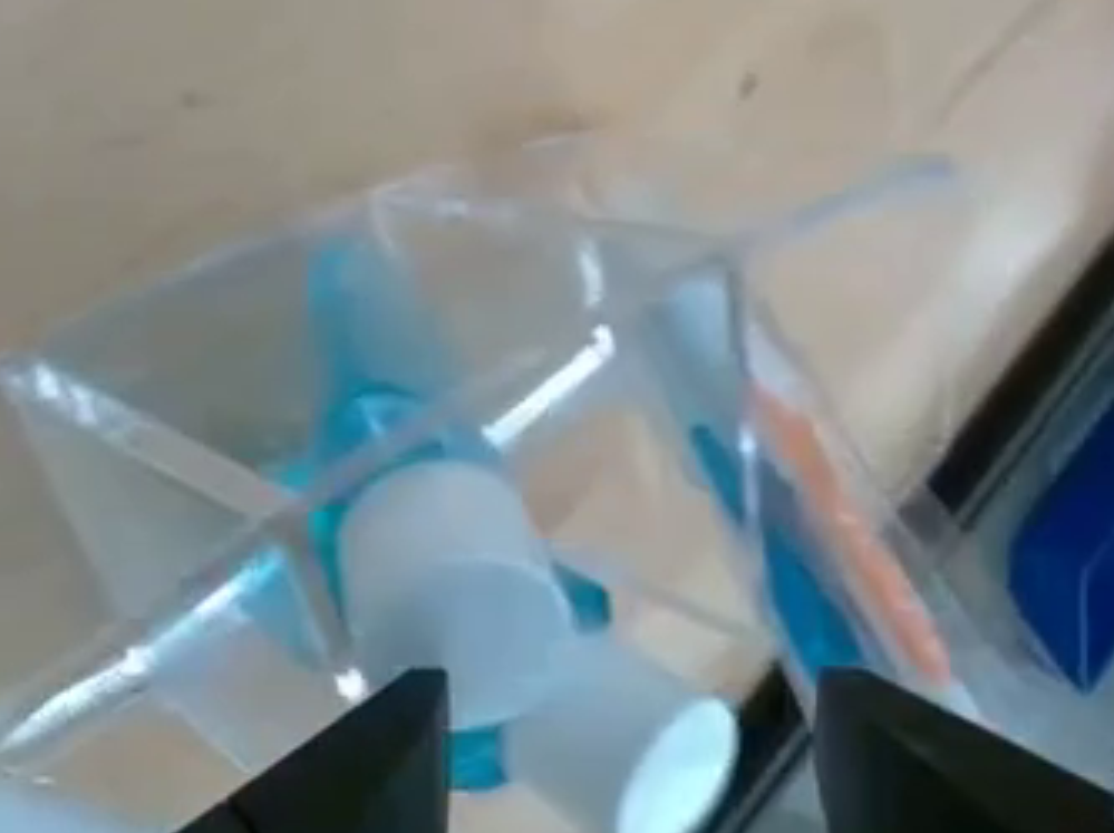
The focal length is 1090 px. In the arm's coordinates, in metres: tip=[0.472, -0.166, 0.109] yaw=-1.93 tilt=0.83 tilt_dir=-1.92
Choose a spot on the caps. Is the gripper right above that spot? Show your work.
Caps: at (453, 600)
Going straight down, the gripper lands at: (541, 668)
Error right in the image ≈ -0.007 m
Error up in the image ≈ 0.008 m
Image right, in the arm's axes = (cos(yaw), sin(yaw)) = (cos(-1.93), sin(-1.93)) = (-0.352, -0.936)
Image up, in the arm's axes = (-sin(yaw), cos(yaw)) = (0.936, -0.352)
Move = error right × image right + error up × image up = -0.007 × (-0.352, -0.936) + 0.008 × (0.936, -0.352) = (0.010, 0.004) m
Target = tip + move = (0.472, -0.166) + (0.010, 0.004) = (0.482, -0.162) m
Distance to move = √(0.010² + 0.004²) = 0.011 m
Lined up (within 0.02 m)? 0.011 < 0.02, so yes
